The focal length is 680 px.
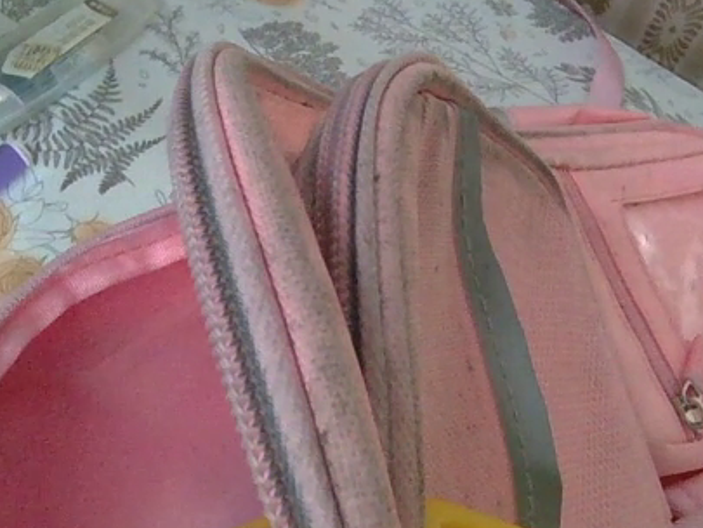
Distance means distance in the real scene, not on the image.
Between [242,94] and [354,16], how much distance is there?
38.1 cm

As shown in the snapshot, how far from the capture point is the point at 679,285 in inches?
11.24

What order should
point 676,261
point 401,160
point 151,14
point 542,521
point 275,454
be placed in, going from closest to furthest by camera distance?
point 275,454 → point 401,160 → point 542,521 → point 676,261 → point 151,14

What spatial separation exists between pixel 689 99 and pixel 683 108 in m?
0.012

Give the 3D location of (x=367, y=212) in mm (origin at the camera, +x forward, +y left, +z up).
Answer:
(86, -2, 6)

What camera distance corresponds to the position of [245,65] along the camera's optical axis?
9.1 centimetres

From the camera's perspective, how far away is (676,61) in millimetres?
458

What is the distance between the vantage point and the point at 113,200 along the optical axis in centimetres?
33.8

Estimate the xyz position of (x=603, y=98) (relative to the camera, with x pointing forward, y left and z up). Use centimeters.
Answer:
(41.6, -15.6, 10.2)

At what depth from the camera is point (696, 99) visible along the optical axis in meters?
0.424

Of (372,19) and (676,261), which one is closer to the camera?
(676,261)

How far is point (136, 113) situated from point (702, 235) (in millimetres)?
292

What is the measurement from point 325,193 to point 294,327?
27 mm

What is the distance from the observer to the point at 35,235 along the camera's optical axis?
0.322 metres

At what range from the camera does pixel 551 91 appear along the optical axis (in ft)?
1.364

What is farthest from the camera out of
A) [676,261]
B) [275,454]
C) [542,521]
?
[676,261]

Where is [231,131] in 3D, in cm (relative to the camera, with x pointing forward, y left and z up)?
(7.8, 1.4, 1.5)

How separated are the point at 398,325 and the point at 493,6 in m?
0.427

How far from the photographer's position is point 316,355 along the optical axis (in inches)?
2.61

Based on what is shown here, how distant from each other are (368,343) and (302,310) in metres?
0.014

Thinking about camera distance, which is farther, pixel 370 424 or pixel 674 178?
pixel 674 178

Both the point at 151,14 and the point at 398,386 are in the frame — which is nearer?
the point at 398,386

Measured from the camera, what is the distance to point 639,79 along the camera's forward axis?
0.430 meters
